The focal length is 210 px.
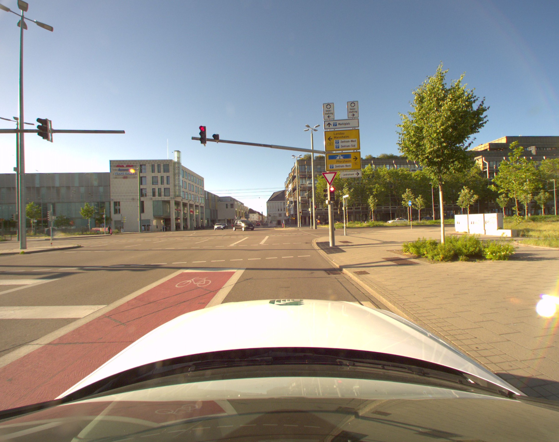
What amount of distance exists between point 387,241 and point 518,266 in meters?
7.18

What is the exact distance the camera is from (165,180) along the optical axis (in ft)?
203

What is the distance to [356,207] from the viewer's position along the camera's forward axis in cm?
6749

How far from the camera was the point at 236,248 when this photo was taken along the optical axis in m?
11.5

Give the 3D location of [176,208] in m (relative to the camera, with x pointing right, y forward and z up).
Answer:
(-36.11, 70.93, 3.68)

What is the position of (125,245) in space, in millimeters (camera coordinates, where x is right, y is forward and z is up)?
(-11634, 15388, -1836)

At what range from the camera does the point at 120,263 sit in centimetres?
798

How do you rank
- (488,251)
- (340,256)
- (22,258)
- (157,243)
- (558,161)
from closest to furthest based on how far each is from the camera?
(488,251)
(340,256)
(22,258)
(157,243)
(558,161)

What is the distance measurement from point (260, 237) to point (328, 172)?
32.9 ft

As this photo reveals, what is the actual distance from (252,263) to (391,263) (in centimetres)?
458

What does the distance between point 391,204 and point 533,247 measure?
187 feet

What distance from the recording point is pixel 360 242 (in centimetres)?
1297

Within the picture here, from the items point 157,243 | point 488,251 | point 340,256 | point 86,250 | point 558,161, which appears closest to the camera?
point 488,251

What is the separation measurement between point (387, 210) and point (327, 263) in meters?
70.4

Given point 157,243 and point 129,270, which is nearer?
point 129,270

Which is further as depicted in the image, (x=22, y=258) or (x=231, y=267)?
(x=22, y=258)

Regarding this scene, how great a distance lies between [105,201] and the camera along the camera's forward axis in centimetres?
6060

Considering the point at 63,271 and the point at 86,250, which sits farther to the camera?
the point at 86,250

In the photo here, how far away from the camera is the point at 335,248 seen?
35.1 ft

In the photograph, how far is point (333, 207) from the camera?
220ft

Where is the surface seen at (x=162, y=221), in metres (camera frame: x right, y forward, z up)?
(-38.78, 66.81, -0.45)

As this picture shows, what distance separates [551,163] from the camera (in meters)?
59.8

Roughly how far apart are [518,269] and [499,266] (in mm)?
441
